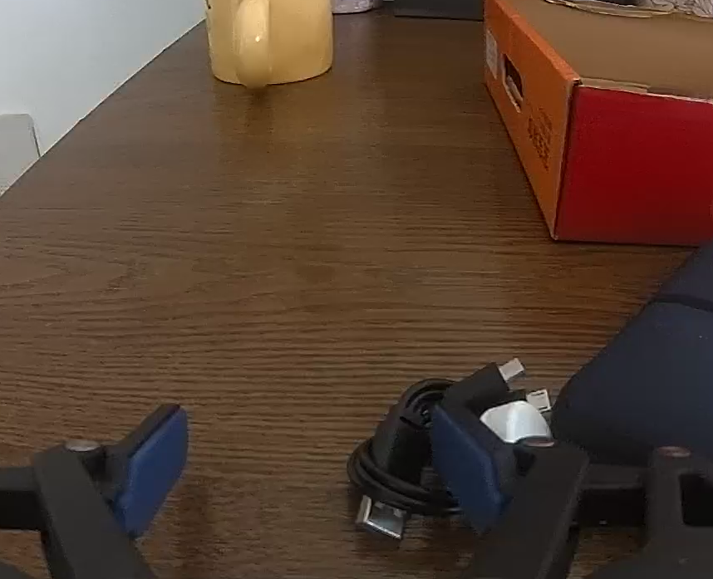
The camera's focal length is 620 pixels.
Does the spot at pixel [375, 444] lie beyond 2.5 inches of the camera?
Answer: Yes.
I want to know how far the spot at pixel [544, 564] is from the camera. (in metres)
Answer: 0.068 metres.
